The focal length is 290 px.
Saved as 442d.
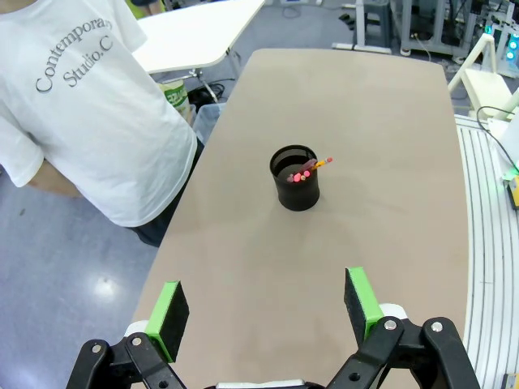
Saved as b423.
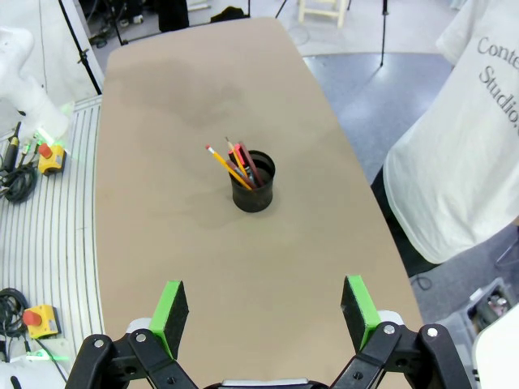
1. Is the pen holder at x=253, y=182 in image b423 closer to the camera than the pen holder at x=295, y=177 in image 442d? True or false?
false
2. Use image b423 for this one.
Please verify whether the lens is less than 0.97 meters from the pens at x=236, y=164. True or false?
true
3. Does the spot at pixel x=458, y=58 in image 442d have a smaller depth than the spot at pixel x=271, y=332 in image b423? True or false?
false
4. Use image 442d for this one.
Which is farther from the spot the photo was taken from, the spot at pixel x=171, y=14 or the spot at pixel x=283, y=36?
spot at pixel x=283, y=36
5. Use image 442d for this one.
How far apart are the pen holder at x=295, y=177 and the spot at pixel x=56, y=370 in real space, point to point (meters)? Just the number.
2.06
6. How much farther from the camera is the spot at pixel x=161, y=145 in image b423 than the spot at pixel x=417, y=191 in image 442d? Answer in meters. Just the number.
0.13
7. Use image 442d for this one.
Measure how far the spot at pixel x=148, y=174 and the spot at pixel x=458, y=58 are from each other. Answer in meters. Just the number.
2.61
